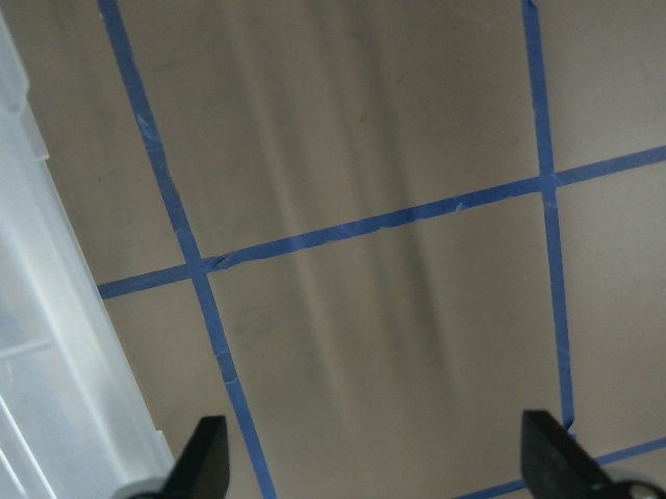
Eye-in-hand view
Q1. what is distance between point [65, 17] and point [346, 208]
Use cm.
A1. around 18.9 cm

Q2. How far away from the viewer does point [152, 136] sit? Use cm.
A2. around 28.2 cm

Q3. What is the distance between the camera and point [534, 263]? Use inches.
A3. around 13.2 in

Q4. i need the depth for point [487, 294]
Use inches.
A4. around 13.3 in

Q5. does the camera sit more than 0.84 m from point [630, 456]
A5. no

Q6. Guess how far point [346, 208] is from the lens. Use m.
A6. around 0.308 m

